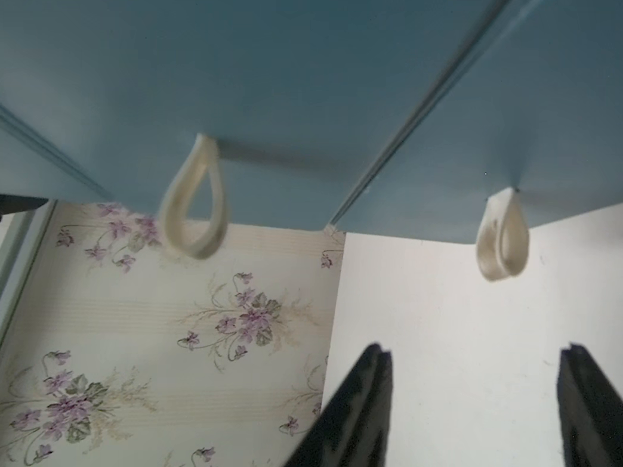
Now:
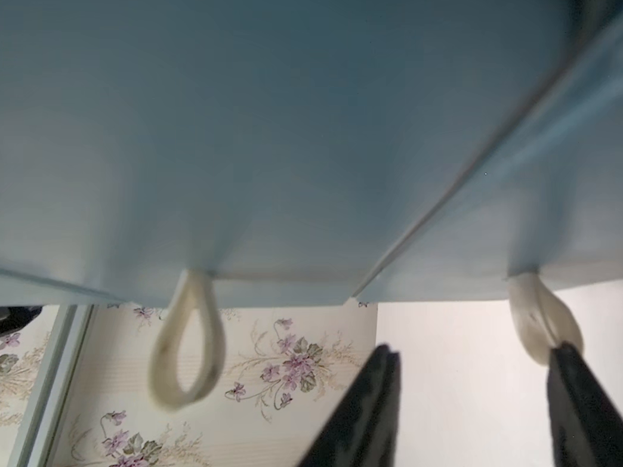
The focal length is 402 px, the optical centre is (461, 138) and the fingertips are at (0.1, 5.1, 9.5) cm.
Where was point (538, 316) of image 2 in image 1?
[499, 225]
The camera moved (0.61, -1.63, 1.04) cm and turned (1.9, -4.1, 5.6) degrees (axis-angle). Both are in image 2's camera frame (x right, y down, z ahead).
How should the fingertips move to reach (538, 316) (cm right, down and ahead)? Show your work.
Same point in image 1: (499, 225)
Lens distortion: small
With the camera's turn undone = (499, 225) rotated by (-1.9, 4.1, -5.6) degrees = (538, 234)
Parallax in y = 234 - 316 = -82 px
Pixels from centre = 234 - 138 = 96 px
Depth = (focal length * move down - pixels from centre * move ahead) / parallax = (402 * (-1.63) - 96 * 1.04) / (-82) = (-655.26 - 99.84) / (-82) = -755.1 / (-82) = 9.2 cm
Right of the camera ~ 1.8 cm
Down from the camera ~ 3.8 cm
Offset = (right, down, depth) - fingertips = (1.8, 3.8, 9.2) - (0.1, 5.1, 9.5) = (1.7, -1.3, -0.3) cm
Between the fingers? maybe
